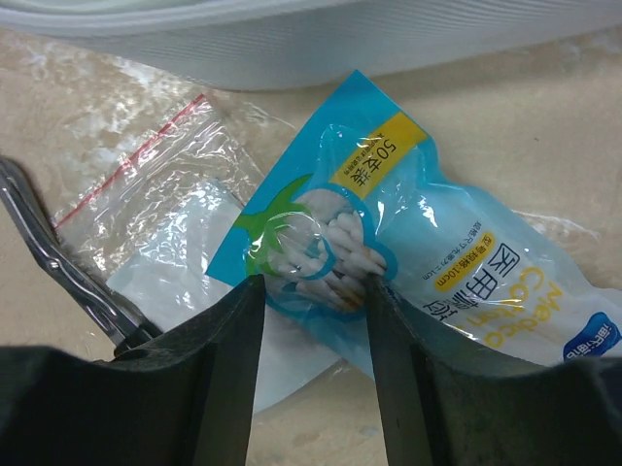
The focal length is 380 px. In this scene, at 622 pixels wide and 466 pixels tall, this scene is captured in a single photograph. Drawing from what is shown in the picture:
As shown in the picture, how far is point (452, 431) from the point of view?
2.36 inches

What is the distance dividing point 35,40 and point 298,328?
0.488 feet

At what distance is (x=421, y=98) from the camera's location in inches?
5.27

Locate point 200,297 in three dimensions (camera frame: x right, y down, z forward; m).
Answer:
(-0.049, 0.024, 0.158)

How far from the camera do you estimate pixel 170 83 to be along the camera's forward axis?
0.461 ft

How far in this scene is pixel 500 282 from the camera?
0.128 m

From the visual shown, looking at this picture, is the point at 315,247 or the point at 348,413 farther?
the point at 348,413

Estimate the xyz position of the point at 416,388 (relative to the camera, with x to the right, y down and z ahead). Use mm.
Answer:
(19, 30, 75)

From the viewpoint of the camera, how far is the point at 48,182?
155mm

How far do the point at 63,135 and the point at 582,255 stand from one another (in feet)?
0.679

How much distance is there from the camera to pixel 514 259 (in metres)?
0.127

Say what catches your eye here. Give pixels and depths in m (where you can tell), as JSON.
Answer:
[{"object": "clear zip bag", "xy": [164, 223]}, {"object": "blue swab packet", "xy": [389, 244], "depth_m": 0.132}]

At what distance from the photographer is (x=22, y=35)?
0.462 ft

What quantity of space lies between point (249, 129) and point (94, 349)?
0.125 meters

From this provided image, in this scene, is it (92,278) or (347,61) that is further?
(92,278)

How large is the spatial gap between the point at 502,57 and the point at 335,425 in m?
0.164

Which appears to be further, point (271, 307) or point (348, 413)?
point (348, 413)

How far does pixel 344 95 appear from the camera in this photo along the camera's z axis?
12.3 cm
